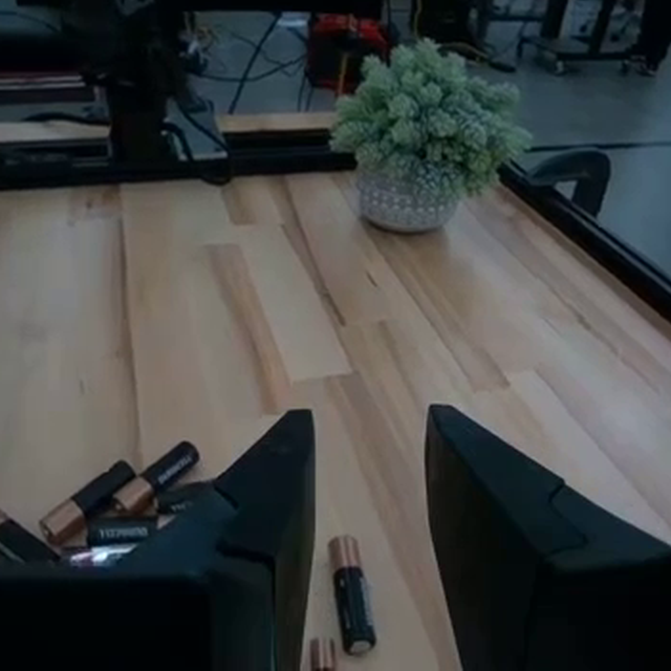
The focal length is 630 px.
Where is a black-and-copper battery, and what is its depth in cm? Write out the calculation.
Location: (132, 497)
Opposite edges: (117, 511), (196, 448)
Size in pixels = sqrt((196 - 117)^2 + (511 - 448)^2) = 101 px
True size ≈ 4.9 cm
Depth = focal length * true size / size in pixels = 630 * 4.9 / 101 = 30.6 cm
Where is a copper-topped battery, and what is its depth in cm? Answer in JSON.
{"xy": [320, 645], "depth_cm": 25.1}
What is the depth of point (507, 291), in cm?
48.2
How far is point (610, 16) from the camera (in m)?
4.003
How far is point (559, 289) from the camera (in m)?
0.489
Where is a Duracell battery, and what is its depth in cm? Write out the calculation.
Location: (65, 520)
Opposite edges: (45, 536), (133, 469)
Size in pixels = sqrt((133 - 45)^2 + (536 - 469)^2) = 111 px
True size ≈ 5.0 cm
Depth = focal length * true size / size in pixels = 630 * 5.0 / 111 = 28.4 cm
